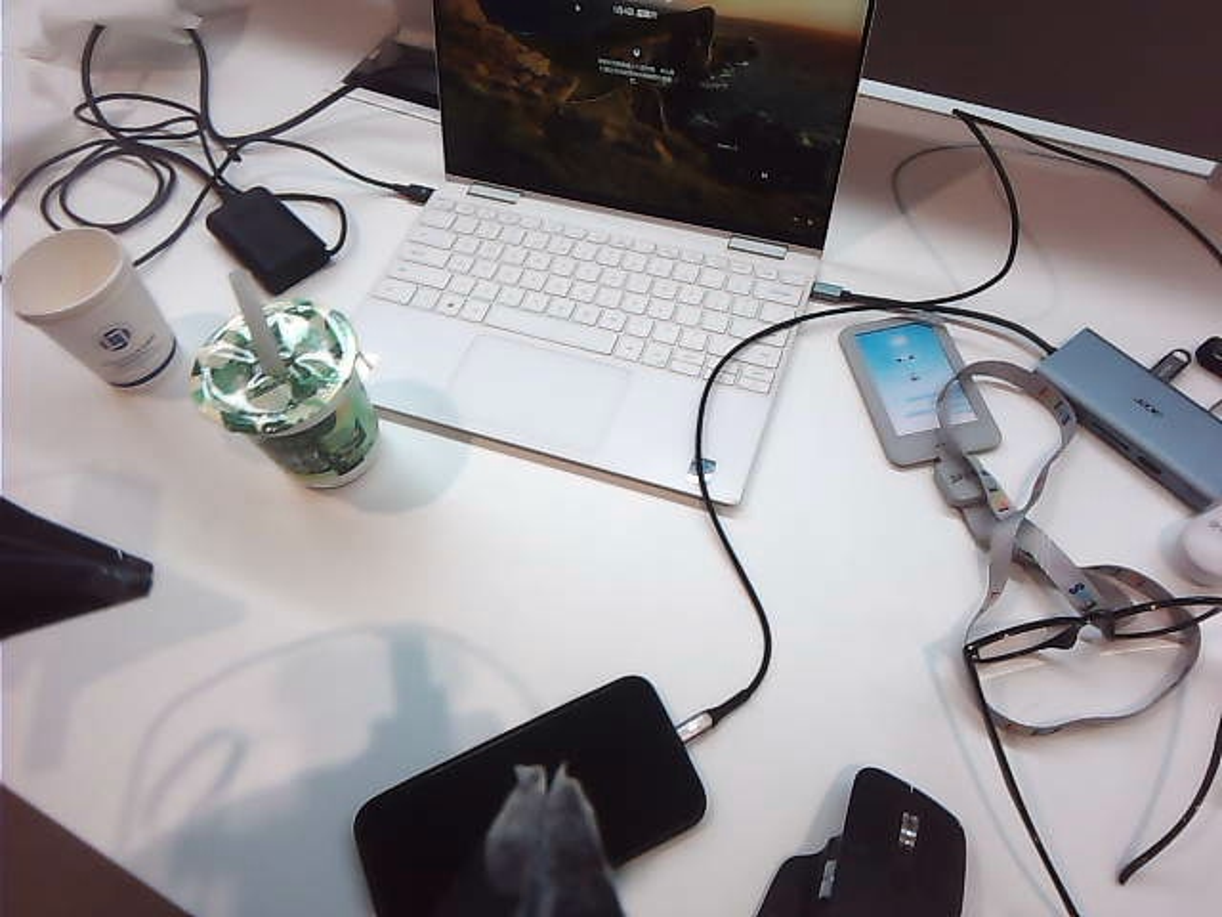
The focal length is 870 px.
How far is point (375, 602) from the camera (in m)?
0.505
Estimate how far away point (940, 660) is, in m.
0.462
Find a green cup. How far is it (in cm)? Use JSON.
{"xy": [308, 415], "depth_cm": 46.2}
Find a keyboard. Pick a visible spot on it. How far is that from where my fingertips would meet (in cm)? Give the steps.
Where the fingertips would meet: at (541, 793), depth: about 9.6 cm
Keyboard: at (634, 300), depth: about 60.2 cm
Forward = object depth - fingertip depth = 60.2 - 9.6 = 50.6 cm
Right of the fingertips: about 1.8 cm
Down from the fingertips: about -14.4 cm
Total distance = sqrt(forward^2 + right^2 + down^2) = sqrt(50.6^2 + 1.8^2 + (-14.4)^2) = 52.6 cm
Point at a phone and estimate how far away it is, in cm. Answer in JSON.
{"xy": [422, 830], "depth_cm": 42.7}
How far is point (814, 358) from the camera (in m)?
0.573
